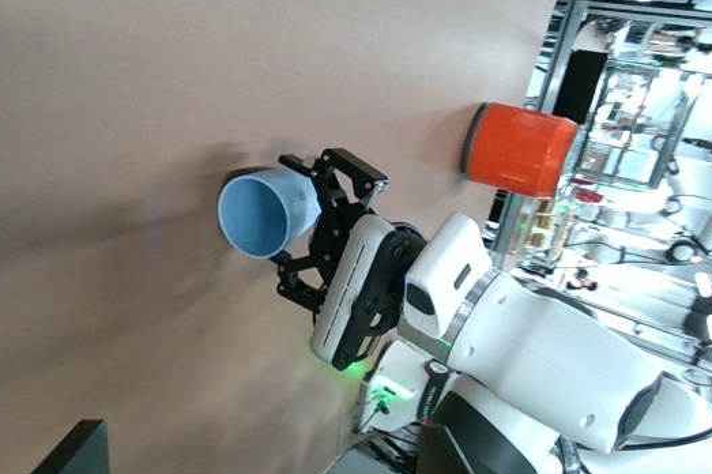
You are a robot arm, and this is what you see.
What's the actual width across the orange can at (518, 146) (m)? 0.205 meters
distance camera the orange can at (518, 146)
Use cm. 111.9 centimeters
